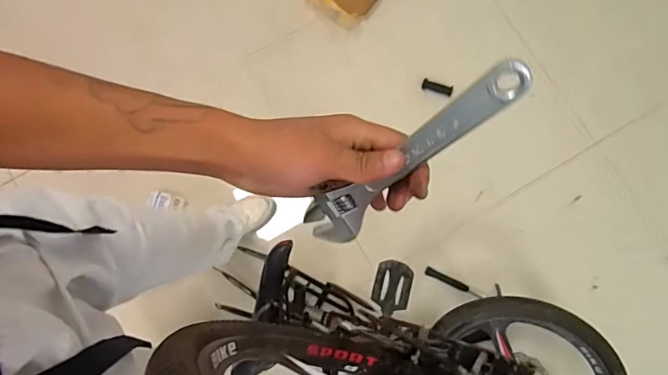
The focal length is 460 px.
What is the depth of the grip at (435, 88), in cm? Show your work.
Endpoints: (421, 83), (452, 92)
True size ≈ 10.1 cm
Size in pixels = sqrt((452 - 421)^2 + (92 - 83)^2) = 32 px
Distance = focal length * true size / size in pixels = 460 * 10.1 / 32 = 145.2 cm
